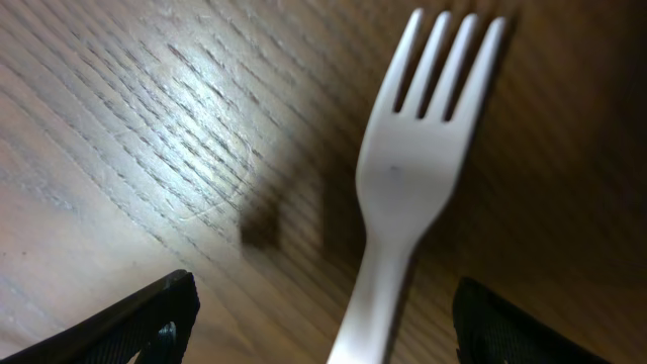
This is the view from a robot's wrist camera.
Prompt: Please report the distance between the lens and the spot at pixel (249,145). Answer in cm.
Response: Around 9.7 cm

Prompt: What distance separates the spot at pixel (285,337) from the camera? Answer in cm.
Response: Around 12.7 cm

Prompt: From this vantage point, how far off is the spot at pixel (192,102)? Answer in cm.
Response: Around 9.4 cm

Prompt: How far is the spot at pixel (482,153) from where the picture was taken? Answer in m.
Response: Around 0.087 m

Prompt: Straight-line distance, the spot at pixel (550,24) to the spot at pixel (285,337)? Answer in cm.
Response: Around 12.8 cm

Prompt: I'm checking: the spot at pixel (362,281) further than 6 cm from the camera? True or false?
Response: True

